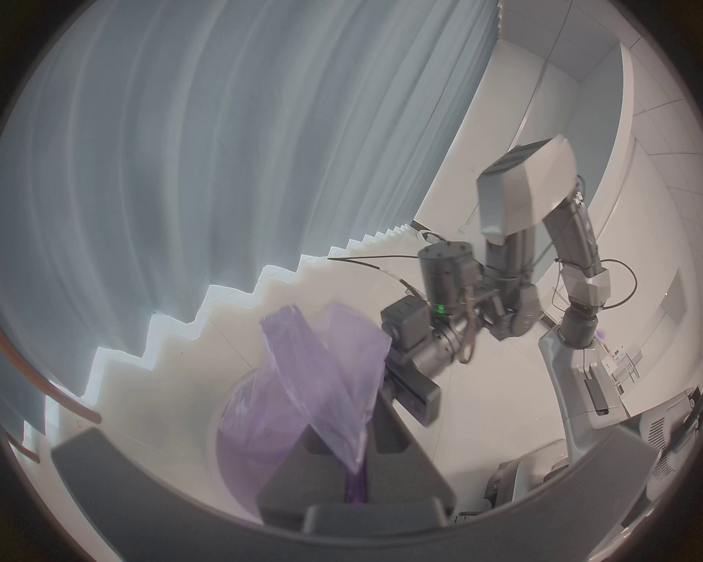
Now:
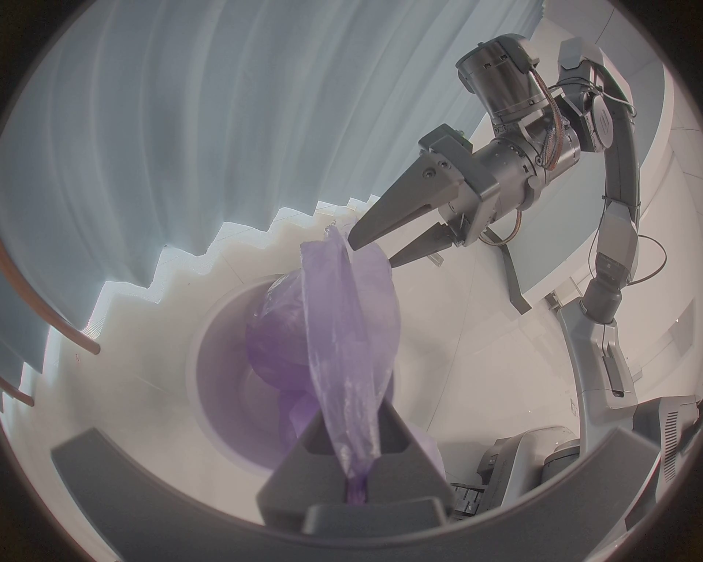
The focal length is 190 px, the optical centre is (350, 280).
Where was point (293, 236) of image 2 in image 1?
[278, 294]
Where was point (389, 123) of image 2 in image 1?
[361, 173]
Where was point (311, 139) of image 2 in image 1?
[289, 200]
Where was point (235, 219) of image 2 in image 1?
[221, 282]
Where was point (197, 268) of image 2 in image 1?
[186, 333]
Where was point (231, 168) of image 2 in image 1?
[214, 236]
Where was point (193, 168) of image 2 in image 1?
[177, 245]
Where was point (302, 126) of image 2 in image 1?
[279, 188]
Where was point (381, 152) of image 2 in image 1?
[356, 201]
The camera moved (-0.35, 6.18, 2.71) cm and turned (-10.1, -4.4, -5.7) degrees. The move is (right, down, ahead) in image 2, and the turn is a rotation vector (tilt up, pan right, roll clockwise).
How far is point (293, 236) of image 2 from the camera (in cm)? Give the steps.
Same point in image 1: (278, 294)
Lens distortion: small
Without the rotation = (278, 294) rotated by (10.1, 4.4, 5.7) degrees = (295, 254)
Parallax in y = 254 - 236 = 18 px
Pixels from centre = 254 - 280 = -26 px
Depth = (focal length * move down - pixels from centre * move ahead) / parallax = (190 * 6.18 - (-26) * 2.71) / 18 = (1174.2 - (-70.46)) / 18 = 1244.66 / 18 = 69.1 cm
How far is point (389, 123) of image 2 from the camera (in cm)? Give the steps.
Same point in image 1: (361, 173)
Lens distortion: too large to triangulate
Estimated depth: about 61.2 cm
